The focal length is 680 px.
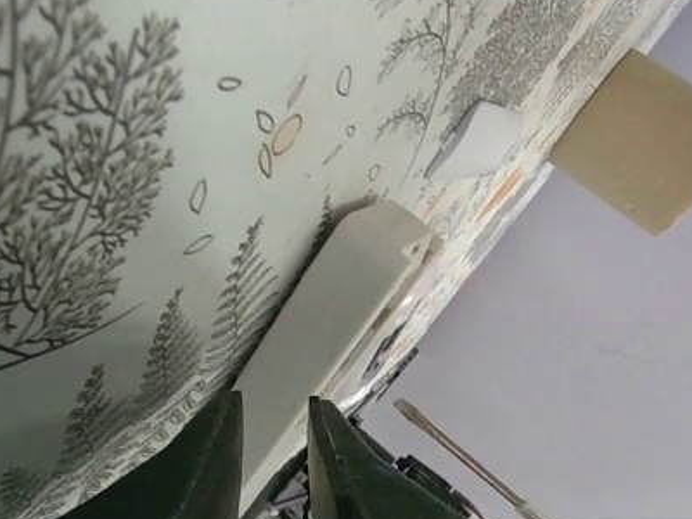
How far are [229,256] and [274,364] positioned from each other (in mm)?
55

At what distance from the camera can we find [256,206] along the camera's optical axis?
114mm

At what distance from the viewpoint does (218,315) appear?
13.3cm

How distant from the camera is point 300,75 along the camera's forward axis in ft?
0.317

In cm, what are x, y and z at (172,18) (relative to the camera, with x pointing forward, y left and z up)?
(6.6, 1.7, 2.3)

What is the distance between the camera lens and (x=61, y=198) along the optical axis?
6.8cm

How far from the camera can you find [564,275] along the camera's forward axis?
846mm

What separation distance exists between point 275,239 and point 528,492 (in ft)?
2.819

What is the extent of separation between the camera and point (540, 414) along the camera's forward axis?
87.4 centimetres

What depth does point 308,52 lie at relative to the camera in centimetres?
9.5

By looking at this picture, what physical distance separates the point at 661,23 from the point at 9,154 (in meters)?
0.680

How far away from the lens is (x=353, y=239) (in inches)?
6.03

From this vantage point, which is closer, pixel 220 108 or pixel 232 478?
pixel 220 108

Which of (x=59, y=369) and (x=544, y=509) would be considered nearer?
(x=59, y=369)

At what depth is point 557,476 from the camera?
87.8 centimetres

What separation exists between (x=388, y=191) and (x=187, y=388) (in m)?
0.076

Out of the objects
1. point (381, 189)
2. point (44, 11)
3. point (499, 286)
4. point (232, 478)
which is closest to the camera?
point (44, 11)

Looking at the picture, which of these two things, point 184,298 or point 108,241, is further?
point 184,298

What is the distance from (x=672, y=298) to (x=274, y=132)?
2.671 feet

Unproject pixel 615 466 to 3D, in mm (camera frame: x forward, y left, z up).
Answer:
(853, -334, -258)

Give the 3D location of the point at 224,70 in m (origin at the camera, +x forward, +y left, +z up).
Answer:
(0.079, 0.014, 0.022)

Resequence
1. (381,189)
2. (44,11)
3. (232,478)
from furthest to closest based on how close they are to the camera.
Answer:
(381,189)
(232,478)
(44,11)

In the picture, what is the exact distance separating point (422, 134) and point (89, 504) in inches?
4.97
